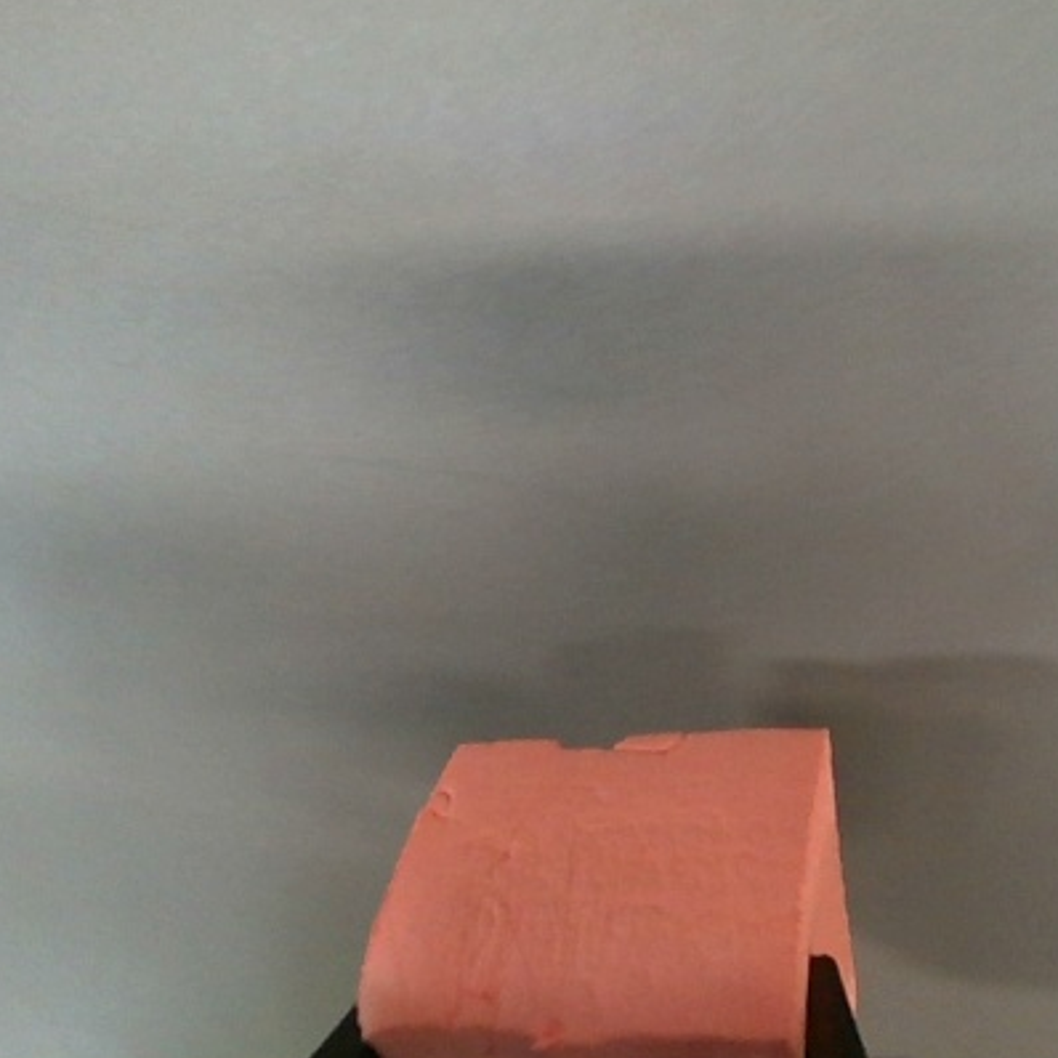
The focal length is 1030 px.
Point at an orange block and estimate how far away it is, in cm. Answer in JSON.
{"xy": [602, 923], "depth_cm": 13.5}
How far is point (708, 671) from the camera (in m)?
0.231
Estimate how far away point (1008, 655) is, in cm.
21.0
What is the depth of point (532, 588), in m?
0.242
